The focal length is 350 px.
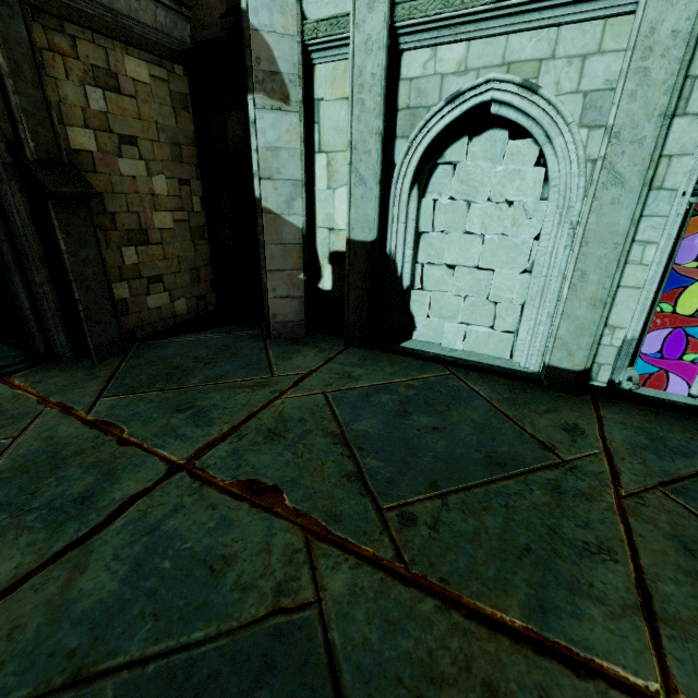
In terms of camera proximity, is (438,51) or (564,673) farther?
(438,51)

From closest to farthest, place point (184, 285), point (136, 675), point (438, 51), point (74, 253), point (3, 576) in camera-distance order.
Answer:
point (136, 675), point (3, 576), point (438, 51), point (74, 253), point (184, 285)

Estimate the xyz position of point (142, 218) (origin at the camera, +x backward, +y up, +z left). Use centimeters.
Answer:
(-641, 239, 379)

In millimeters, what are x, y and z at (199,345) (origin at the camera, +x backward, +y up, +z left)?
(-6680, 73, 2870)

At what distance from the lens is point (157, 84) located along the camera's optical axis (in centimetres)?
618

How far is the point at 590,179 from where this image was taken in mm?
4586

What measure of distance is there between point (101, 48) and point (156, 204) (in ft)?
7.40

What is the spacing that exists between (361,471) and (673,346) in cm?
494

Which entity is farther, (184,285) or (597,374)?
(184,285)

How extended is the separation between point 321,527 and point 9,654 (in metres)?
2.06

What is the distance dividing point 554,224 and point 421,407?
10.5 ft

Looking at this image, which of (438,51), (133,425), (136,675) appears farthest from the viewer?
(438,51)

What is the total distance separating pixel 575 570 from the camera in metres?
2.71

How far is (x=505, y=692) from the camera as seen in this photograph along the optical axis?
2023 millimetres

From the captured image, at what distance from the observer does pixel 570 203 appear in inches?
187

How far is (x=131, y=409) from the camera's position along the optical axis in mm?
4613

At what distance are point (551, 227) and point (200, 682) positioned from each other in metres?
6.16

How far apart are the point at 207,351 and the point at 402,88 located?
534 cm

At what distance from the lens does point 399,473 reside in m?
3.63

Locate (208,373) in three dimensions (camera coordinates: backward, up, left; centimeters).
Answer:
(-561, -39, 225)

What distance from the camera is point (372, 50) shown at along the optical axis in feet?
16.1

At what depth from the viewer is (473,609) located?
243 cm

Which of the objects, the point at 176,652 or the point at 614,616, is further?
the point at 614,616
